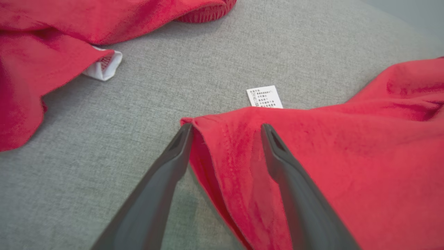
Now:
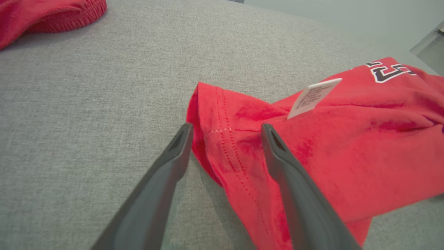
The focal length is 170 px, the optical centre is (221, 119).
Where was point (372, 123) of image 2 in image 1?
out of view
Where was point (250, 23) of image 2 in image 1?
[380, 38]
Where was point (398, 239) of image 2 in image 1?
out of view
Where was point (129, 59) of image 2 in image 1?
[265, 73]
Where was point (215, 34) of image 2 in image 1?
[347, 50]
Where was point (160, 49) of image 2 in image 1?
[295, 64]
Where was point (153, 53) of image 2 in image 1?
[288, 68]
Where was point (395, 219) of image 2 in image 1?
out of view
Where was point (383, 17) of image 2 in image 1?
out of view
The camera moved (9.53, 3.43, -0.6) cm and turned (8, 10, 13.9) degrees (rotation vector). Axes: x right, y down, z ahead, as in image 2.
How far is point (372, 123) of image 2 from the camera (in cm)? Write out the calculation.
Match in image 1: out of view, so can't triangulate
Depth by eye ~ 13.0 cm
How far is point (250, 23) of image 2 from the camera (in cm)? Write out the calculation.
Match in image 1: (380, 38)
Lens distortion: too large to triangulate
Depth by eye ~ 26.6 cm
